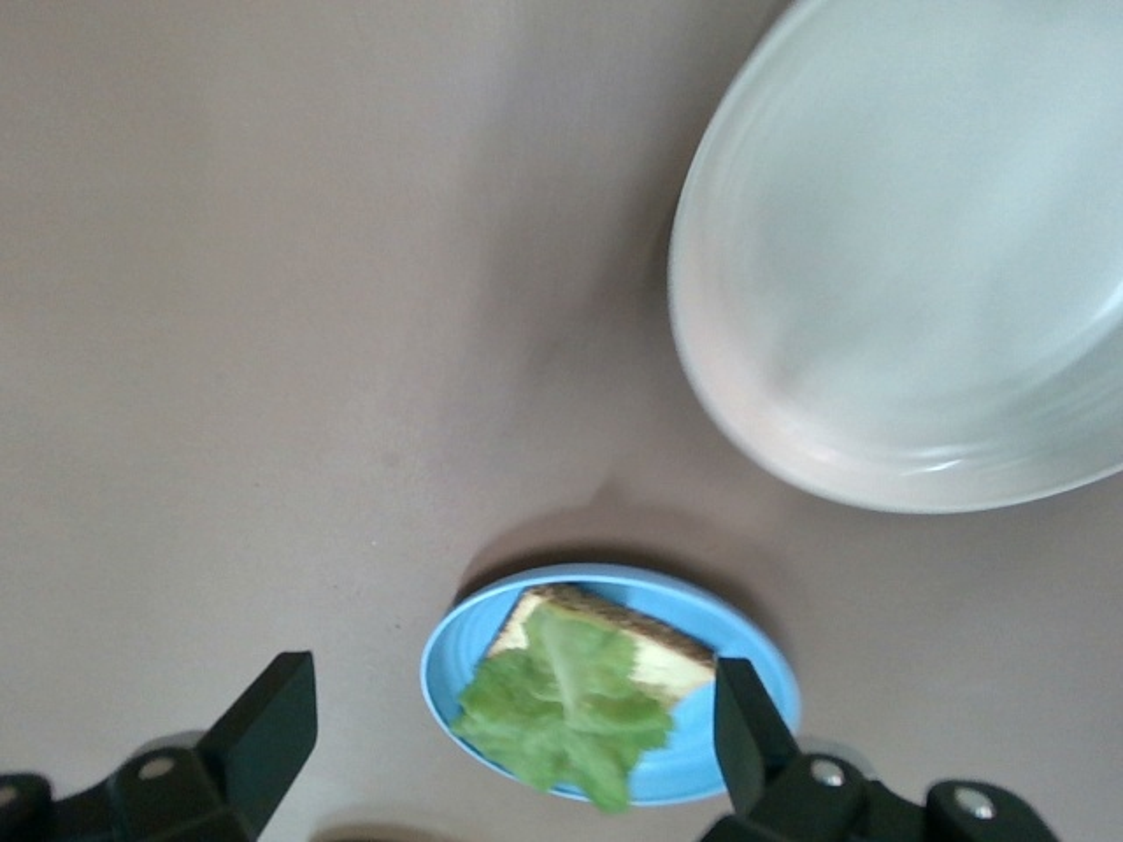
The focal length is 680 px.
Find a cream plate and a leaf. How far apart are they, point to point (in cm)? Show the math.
Cream plate: at (899, 241), depth ≈ 22.7 cm
Leaf: at (555, 711), depth ≈ 35.4 cm
Difference across the image ≈ 24.3 cm
Depth difference = 35.4 - 22.7 = 12.7 cm
Straight-line distance = √(difference across the image² + depth difference²) = √(24.3² + 12.7²) = 27.4 cm
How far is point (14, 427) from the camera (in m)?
0.344
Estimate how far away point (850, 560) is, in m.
0.314
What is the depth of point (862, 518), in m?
0.300
